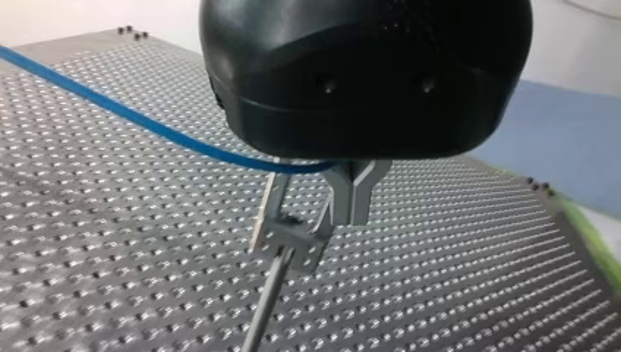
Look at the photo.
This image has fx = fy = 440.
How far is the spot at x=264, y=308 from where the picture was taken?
21 centimetres
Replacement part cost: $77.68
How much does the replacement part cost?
$77.68
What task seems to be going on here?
You seem to be handling a thin blue cable near a grey forked holder on a perforated metal board.
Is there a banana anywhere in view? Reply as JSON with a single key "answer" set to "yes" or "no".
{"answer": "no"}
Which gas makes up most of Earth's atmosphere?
Nitrogen
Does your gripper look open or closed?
It looks closed or nearly closed
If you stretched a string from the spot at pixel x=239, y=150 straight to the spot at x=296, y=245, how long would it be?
36 centimetres
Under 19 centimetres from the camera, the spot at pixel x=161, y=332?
no
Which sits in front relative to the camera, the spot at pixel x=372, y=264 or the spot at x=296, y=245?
the spot at x=296, y=245
